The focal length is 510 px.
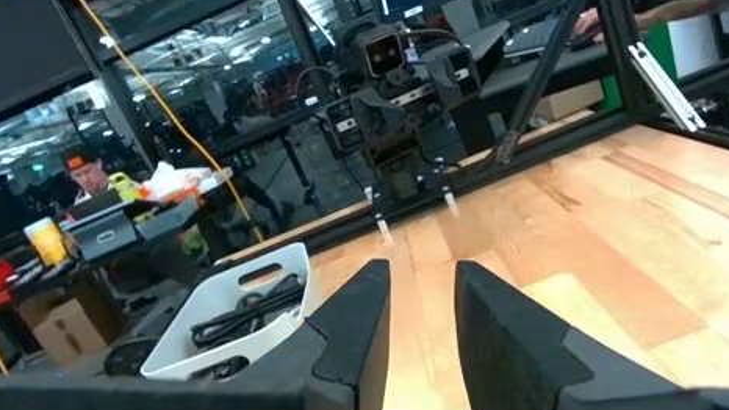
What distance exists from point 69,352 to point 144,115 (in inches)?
48.02

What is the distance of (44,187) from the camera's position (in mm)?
2772

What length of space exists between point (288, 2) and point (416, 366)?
38.30 inches

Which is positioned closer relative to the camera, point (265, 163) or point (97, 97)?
point (97, 97)

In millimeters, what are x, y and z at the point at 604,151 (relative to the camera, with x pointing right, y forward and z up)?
(343, 712, 77)

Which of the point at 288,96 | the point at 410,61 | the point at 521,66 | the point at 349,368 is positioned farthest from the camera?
the point at 288,96

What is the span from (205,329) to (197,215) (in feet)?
4.479

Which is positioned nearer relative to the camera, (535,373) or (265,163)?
(535,373)

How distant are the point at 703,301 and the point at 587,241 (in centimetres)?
15.0

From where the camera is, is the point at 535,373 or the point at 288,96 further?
the point at 288,96

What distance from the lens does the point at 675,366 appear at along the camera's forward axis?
1.087ft

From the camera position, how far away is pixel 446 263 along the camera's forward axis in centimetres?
60.8

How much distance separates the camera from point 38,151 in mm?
2726

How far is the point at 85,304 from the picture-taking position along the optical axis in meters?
2.136

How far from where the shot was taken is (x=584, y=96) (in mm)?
950

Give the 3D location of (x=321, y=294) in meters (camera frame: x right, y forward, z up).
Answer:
(-0.051, 0.607, -0.107)

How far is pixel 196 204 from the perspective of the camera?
174.2 cm

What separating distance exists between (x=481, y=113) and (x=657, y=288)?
0.663 metres

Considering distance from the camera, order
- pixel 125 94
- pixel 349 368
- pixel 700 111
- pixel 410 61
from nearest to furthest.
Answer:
pixel 349 368 < pixel 410 61 < pixel 700 111 < pixel 125 94

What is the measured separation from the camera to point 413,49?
0.599 m

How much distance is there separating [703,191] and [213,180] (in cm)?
182.7

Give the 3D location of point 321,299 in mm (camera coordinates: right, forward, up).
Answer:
(-50, 597, -110)

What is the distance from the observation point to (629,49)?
26.21 inches
